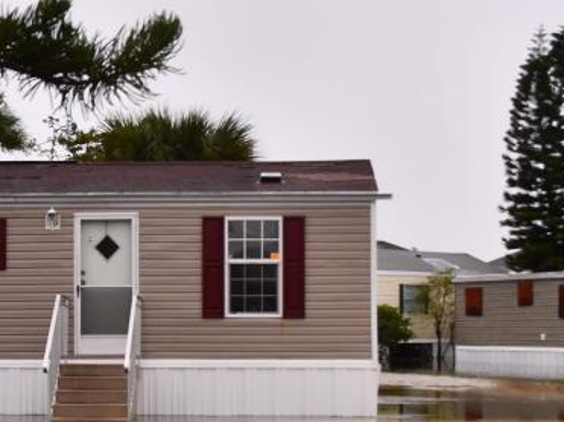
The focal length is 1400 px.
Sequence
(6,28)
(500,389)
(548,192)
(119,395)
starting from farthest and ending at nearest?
(548,192)
(500,389)
(119,395)
(6,28)

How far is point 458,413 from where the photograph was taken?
71.4 feet

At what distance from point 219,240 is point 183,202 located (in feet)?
2.59

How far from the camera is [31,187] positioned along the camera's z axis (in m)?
21.3

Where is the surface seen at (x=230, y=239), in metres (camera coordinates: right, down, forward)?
(-0.78, 0.42, 21.09)

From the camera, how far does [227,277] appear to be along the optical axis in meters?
21.0

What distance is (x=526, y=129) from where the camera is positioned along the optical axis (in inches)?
2128

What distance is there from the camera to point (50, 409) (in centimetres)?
1917

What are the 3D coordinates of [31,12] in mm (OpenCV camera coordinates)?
(-1960, -1550, 10946)

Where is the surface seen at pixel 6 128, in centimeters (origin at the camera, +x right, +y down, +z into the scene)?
(-642, -194, 3254)

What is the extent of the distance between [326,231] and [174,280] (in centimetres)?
239

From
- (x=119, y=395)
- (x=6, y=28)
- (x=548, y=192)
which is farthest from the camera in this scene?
(x=548, y=192)

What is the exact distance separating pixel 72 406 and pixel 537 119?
37641mm

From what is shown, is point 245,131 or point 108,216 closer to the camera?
point 108,216

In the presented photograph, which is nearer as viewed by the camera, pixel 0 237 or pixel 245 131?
pixel 0 237

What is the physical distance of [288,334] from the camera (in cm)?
2091

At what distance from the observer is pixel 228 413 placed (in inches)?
819

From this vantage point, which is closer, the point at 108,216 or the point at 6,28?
the point at 6,28

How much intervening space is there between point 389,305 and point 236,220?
27614 millimetres

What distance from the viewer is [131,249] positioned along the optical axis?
69.3ft

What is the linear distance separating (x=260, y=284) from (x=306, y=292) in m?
0.70

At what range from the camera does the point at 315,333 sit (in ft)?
68.6

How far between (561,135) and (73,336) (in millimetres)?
35391
